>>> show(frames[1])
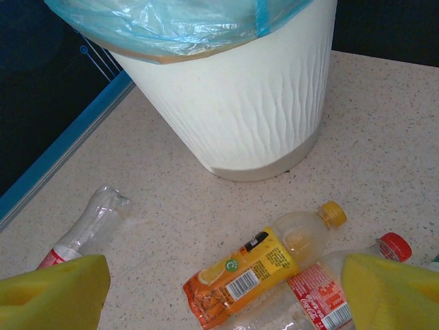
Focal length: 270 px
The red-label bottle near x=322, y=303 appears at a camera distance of 10.0 inches.
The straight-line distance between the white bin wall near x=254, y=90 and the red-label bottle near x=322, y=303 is 8.2 inches.
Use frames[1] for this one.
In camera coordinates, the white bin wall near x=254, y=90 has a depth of 9.5 inches.
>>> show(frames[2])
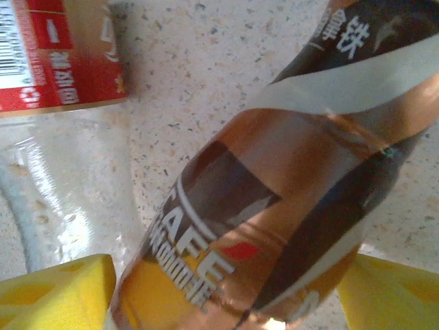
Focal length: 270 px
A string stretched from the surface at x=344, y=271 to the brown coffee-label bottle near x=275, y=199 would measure 1.2 inches.
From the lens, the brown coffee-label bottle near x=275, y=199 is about 2.4 inches away.
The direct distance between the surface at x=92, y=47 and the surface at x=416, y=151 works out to 4.6 inches.
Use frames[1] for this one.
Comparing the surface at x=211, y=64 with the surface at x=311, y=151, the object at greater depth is the surface at x=311, y=151.
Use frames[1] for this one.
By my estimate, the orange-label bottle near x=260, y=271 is 11.4 inches from the camera.
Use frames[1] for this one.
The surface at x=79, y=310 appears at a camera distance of 3.0 inches.
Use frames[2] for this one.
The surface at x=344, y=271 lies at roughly 2.8 inches from the camera.
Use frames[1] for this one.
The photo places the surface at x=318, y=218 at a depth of 12.2 inches.
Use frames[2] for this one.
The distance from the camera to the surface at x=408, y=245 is 3.7 inches.
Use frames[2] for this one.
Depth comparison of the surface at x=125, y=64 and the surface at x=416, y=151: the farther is the surface at x=125, y=64.
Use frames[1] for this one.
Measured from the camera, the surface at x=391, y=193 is 13.5 inches away.
